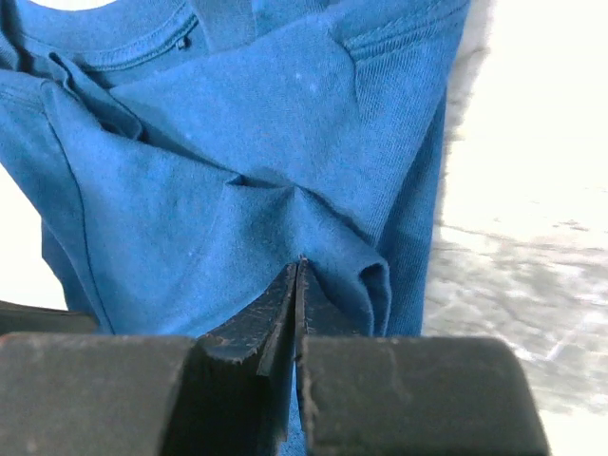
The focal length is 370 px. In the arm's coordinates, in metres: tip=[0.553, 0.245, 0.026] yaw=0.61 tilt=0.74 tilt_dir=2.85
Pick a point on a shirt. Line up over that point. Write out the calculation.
Shirt: pixel (313, 237)
Spot straight below the gripper: (303, 268)
Gap right in the image ~ 0.007 m
Gap up in the image ~ 0.016 m
Image right, in the arm's axes = (cos(yaw), sin(yaw)) = (cos(0.61), sin(0.61)) = (0.820, 0.573)
Image up, in the arm's axes = (-sin(yaw), cos(yaw)) = (-0.573, 0.820)
Move = gap right * image right + gap up * image up = 0.007 * (0.820, 0.573) + 0.016 * (-0.573, 0.820) = (-0.003, 0.017) m
Goal = tip + move = (0.553, 0.245) + (-0.003, 0.017) = (0.550, 0.262) m
Length of the move = sqrt((-0.003)**2 + 0.017**2) = 0.017 m
Lined up already (within 0.02 m)? 0.017 < 0.02, so yes
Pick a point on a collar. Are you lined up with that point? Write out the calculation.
Collar: pixel (123, 47)
Spot straight below the gripper: (303, 268)
Gap right in the image ~ -0.114 m
Gap up in the image ~ 0.093 m
Image right, in the arm's axes = (cos(yaw), sin(yaw)) = (cos(0.61), sin(0.61)) = (0.820, 0.573)
Image up, in the arm's axes = (-sin(yaw), cos(yaw)) = (-0.573, 0.820)
Move = gap right * image right + gap up * image up = -0.114 * (0.820, 0.573) + 0.093 * (-0.573, 0.820) = (-0.147, 0.011) m
Goal = tip + move = (0.553, 0.245) + (-0.147, 0.011) = (0.406, 0.256) m
Length of the move = sqrt((-0.147)**2 + 0.011**2) = 0.147 m
Lined up (within 0.02 m)? 0.147 >= 0.02, so no
